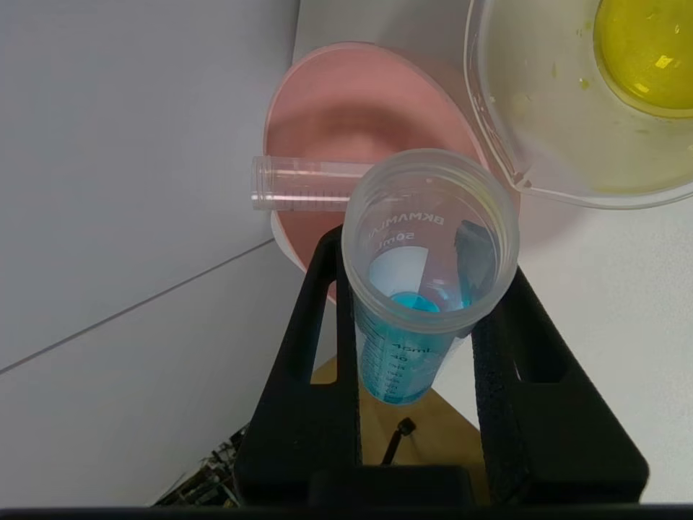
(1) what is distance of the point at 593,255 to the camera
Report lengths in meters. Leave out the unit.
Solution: 0.243
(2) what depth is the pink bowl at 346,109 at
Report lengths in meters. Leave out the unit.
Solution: 0.273
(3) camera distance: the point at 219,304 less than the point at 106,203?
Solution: no
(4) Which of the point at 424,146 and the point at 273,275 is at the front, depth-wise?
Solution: point at 424,146
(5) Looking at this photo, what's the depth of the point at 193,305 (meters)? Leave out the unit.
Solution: 0.434
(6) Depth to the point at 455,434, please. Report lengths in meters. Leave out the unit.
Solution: 1.638
